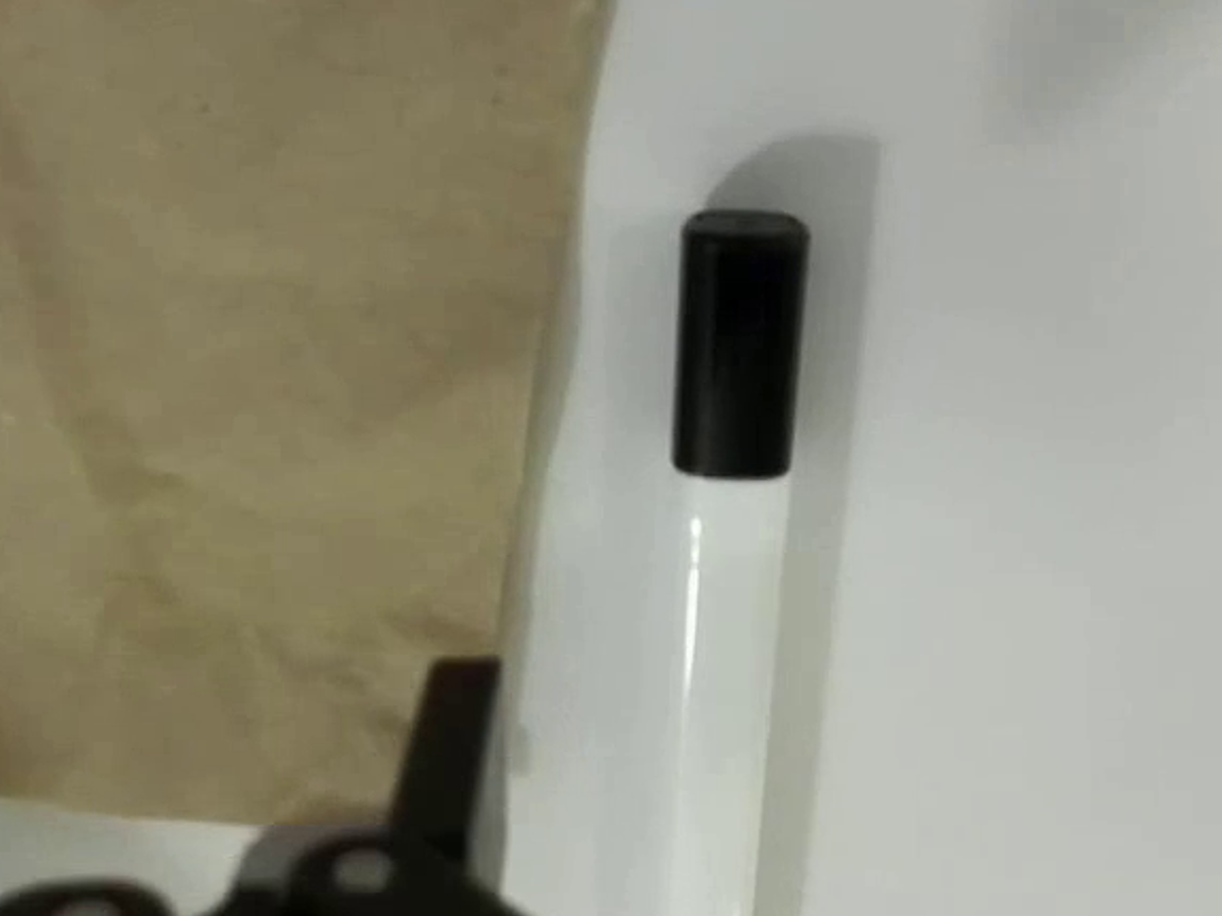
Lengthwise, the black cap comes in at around 3.7cm.
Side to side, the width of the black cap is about 1.7cm.
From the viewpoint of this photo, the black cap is 21.3cm away.
